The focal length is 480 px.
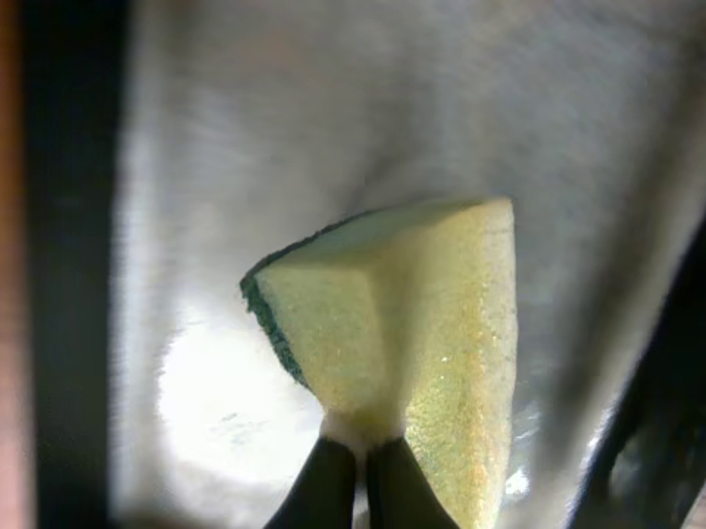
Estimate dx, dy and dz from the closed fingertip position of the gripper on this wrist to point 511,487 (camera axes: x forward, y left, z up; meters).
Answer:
(0.073, -0.055, -0.046)

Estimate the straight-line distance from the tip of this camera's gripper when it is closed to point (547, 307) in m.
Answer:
0.081

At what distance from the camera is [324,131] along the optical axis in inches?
5.67

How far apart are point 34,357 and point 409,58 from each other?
7.23 inches

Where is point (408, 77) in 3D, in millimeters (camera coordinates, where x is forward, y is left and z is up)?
(135, -16, 53)

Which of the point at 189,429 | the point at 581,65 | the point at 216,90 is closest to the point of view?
the point at 581,65

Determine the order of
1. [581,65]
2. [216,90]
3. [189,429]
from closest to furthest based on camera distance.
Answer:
1. [581,65]
2. [216,90]
3. [189,429]

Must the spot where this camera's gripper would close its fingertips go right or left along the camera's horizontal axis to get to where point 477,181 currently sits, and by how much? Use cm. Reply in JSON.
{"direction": "right", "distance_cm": 3.5}

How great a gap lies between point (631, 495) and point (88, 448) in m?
0.209

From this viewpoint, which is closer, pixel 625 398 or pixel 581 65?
pixel 581 65

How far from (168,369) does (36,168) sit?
0.084 m

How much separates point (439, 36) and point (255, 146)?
2.48 inches

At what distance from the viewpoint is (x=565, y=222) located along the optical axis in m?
0.138

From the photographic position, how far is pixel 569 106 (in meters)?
0.129

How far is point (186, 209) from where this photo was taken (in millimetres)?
160

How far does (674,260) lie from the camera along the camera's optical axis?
136mm

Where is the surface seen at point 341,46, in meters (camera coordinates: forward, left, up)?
(0.136, 0.003, 0.062)

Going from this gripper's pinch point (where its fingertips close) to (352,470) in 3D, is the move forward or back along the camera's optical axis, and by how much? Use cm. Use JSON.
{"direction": "back", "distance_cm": 2.3}

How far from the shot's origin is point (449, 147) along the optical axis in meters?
0.138

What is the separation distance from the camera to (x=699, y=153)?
0.127 m

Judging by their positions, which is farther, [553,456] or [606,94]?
[553,456]

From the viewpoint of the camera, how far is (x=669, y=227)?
0.133 m

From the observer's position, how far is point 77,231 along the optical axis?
169 millimetres

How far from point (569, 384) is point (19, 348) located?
0.687ft

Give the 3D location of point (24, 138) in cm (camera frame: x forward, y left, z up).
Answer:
(16.6, 11.3, 4.3)

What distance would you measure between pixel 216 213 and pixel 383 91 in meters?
0.066

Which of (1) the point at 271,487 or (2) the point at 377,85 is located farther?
(1) the point at 271,487
